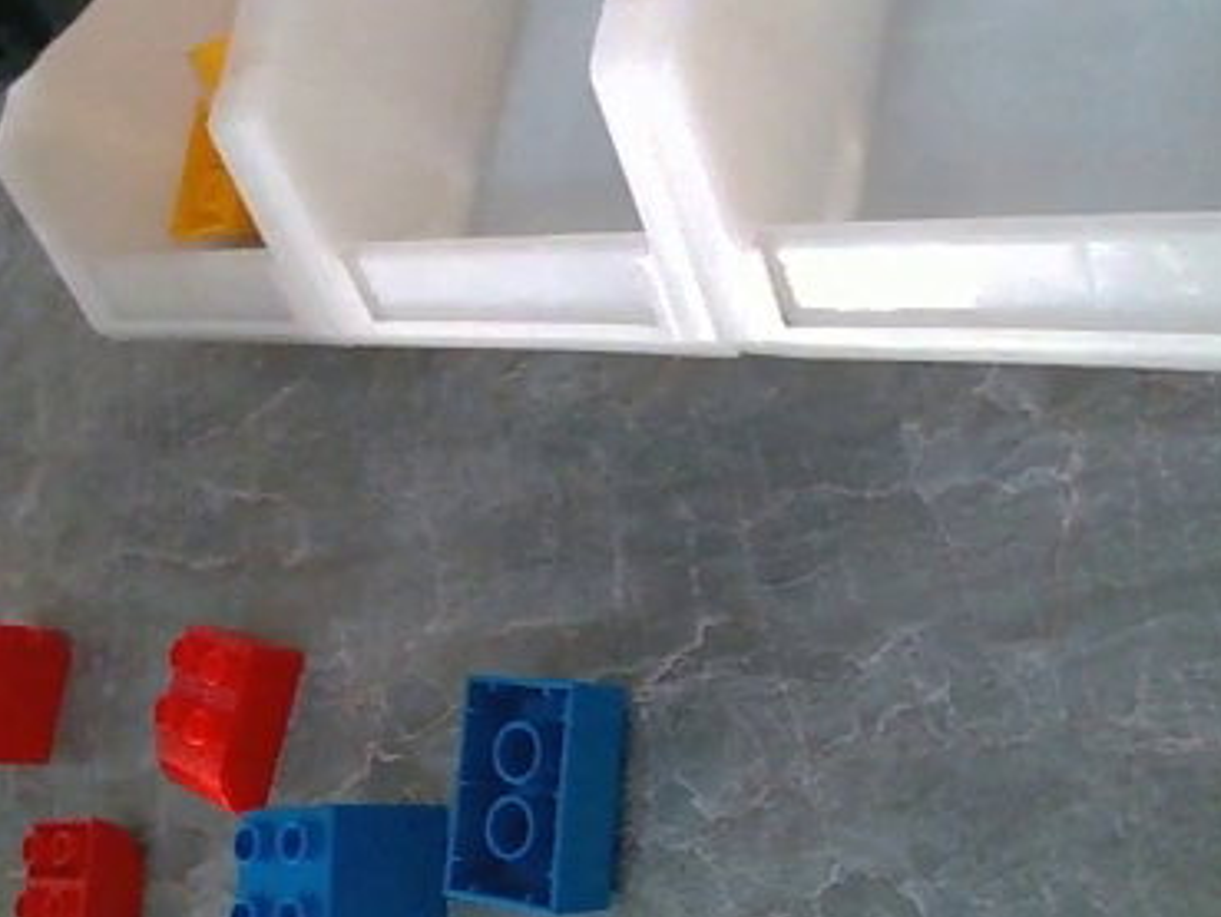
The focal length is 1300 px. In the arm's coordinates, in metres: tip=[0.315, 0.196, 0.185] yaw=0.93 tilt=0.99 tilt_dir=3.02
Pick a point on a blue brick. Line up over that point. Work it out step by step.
Blue brick: pixel (537, 792)
Going straight down, the gripper lands at: (1215, 862)
Offset right in the picture ≈ -0.134 m
Offset up in the picture ≈ 0.015 m
Picture right, in the arm's axes = (cos(yaw), sin(yaw)) = (cos(0.93), sin(0.93)) = (0.598, 0.802)
Picture up, in the arm's axes = (-sin(yaw), cos(yaw)) = (-0.802, 0.598)
Move = offset right × picture right + offset up × picture up = -0.134 × (0.598, 0.802) + 0.015 × (-0.802, 0.598) = (-0.092, -0.098) m
Goal = tip + move = (0.315, 0.196) + (-0.092, -0.098) = (0.223, 0.098) m
Length of the move = √((-0.092)² + (-0.098)²) = 0.134 m
Lined up before moving (within 0.02 m)? 0.134 ≥ 0.02, so no
